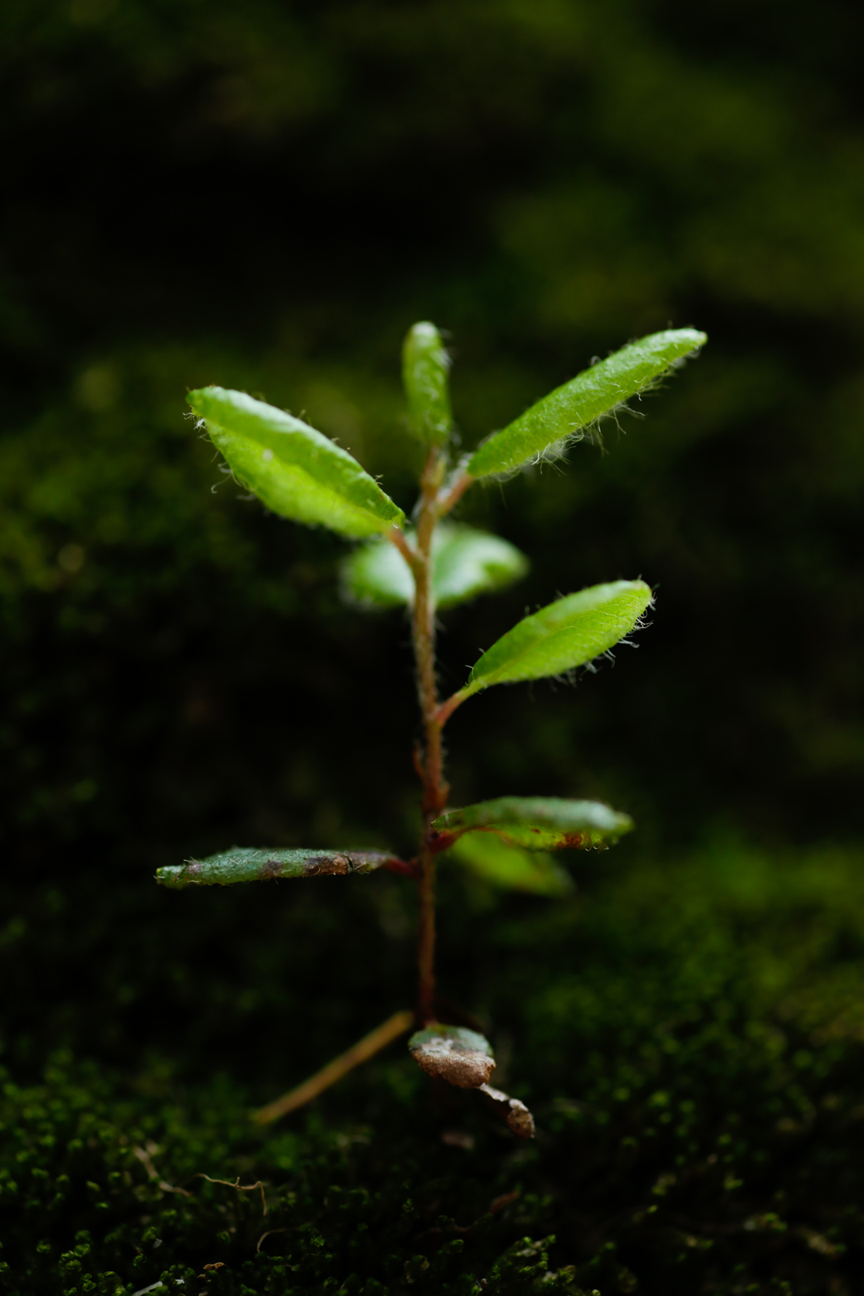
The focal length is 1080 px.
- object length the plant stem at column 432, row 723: 3.6 cm.
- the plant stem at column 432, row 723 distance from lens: 6.7 cm.
